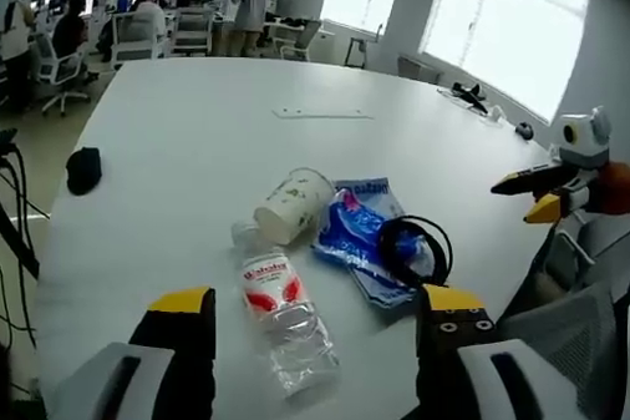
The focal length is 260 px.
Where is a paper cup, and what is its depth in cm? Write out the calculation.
Position in the image: (304, 192)
Edges: (275, 188), (310, 221)
Size in pixels = sqrt((310 - 275)^2 + (221 - 188)^2) = 48 px
Physical size: about 5.3 cm
Distance from the camera = focal length * physical size / size in pixels = 260 * 5.3 / 48 = 28.7 cm
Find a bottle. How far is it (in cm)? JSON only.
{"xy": [304, 360], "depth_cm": 19.0}
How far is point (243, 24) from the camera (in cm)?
254.6
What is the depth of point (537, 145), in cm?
136.1
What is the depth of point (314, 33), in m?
2.804
